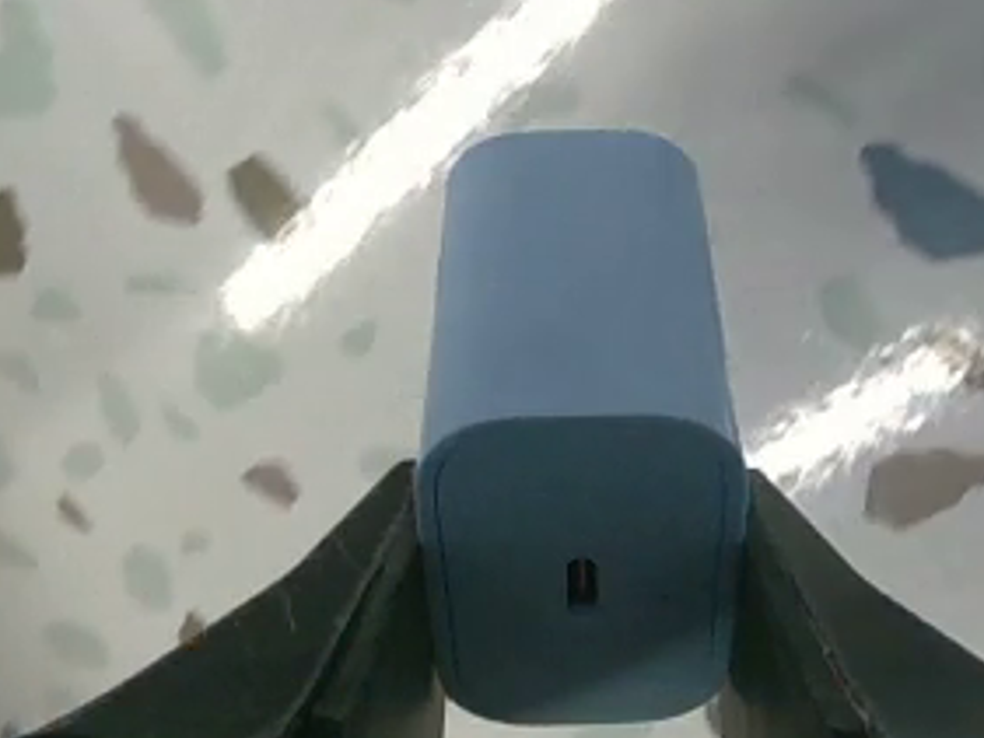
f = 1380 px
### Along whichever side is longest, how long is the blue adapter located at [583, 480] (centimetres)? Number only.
5.6

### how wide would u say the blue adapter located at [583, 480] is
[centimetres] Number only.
2.5

